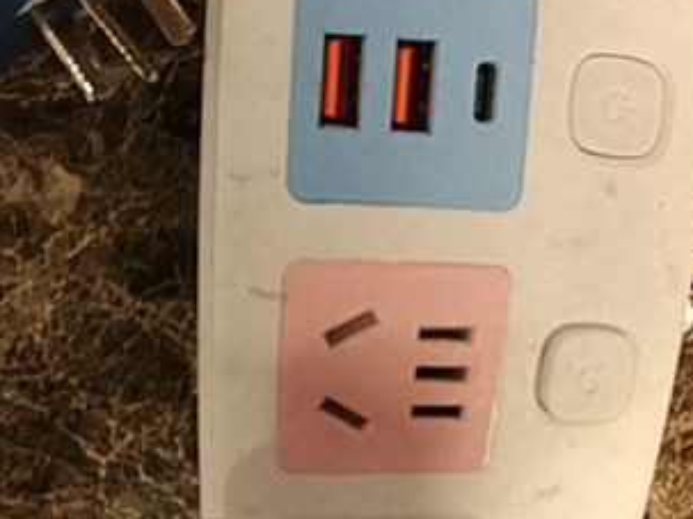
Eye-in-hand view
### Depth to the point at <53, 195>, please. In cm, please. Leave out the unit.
13.4

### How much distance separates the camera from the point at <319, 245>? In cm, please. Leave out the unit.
11.0

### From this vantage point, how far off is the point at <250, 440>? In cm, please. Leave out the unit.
11.6

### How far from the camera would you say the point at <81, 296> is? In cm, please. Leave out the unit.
13.8

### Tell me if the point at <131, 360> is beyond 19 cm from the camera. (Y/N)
N

